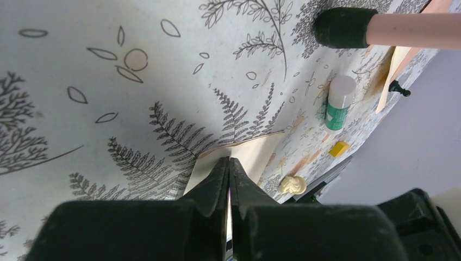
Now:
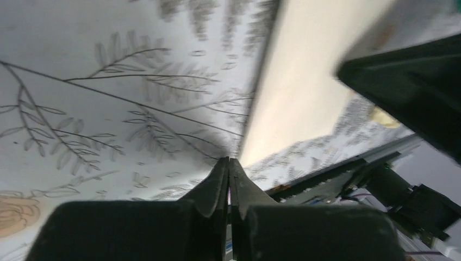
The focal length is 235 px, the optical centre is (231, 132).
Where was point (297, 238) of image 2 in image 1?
on the gripper
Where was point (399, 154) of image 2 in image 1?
[325, 184]
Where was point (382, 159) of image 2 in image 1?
[309, 193]
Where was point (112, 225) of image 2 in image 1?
on the gripper
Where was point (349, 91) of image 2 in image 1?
hidden
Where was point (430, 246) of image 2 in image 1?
out of view
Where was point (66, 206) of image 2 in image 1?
on the gripper
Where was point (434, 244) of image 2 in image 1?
out of view
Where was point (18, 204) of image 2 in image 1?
out of view
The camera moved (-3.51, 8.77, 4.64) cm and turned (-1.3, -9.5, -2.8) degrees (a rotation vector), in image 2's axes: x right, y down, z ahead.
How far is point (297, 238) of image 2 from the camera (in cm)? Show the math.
Same point in image 1: it moves with the camera, so can't triangulate
Estimated depth ~ 3.1 cm
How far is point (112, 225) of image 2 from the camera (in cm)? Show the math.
Same point in image 1: it moves with the camera, so can't triangulate
Estimated depth ~ 3.2 cm
